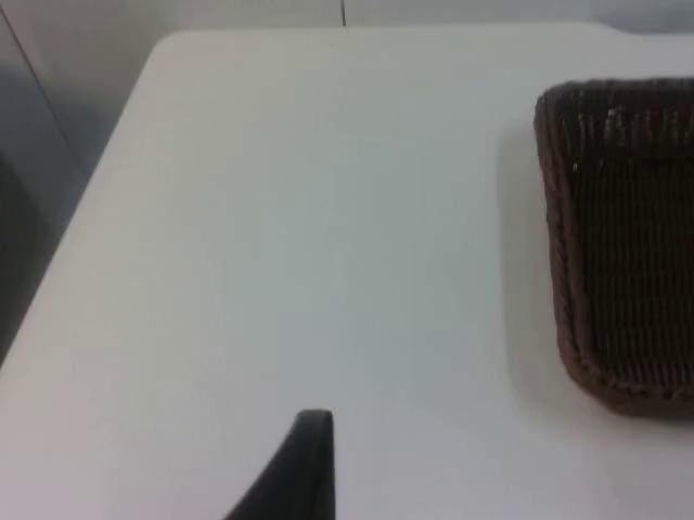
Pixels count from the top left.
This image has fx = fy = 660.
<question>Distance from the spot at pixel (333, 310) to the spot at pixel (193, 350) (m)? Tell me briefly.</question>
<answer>0.105 m or so.</answer>
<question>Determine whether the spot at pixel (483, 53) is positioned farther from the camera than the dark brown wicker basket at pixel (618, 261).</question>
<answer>yep</answer>
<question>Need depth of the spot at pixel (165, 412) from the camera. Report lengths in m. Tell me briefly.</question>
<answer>Close to 0.449 m.</answer>
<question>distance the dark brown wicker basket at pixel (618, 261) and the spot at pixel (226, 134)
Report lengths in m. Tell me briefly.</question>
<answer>That's roughly 0.374 m.</answer>
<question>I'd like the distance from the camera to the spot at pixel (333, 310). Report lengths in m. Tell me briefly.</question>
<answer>Roughly 0.497 m.</answer>
